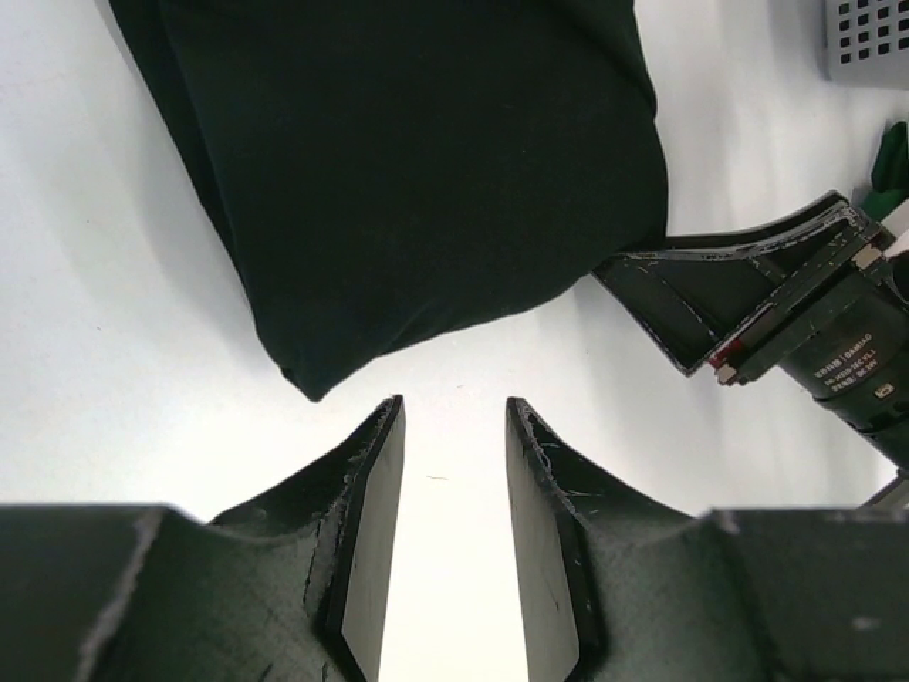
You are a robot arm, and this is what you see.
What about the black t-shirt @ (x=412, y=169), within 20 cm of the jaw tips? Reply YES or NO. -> YES
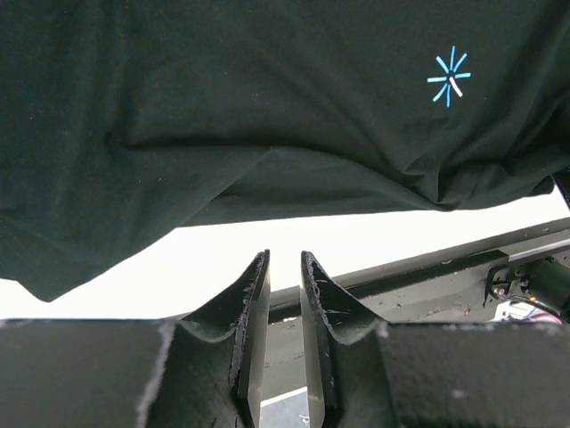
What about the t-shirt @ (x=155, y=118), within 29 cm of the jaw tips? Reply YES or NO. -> YES
